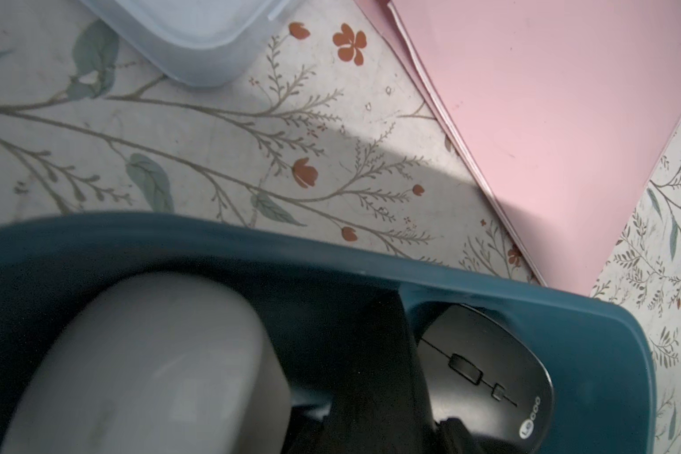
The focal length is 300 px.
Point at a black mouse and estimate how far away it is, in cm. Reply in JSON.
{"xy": [487, 378], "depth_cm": 13.7}
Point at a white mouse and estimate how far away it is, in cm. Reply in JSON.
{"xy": [145, 436], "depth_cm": 6.4}
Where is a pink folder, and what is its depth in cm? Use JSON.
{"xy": [558, 85], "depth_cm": 18.3}
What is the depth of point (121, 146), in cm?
10.0
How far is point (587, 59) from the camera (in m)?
0.194
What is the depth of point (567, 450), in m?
0.154
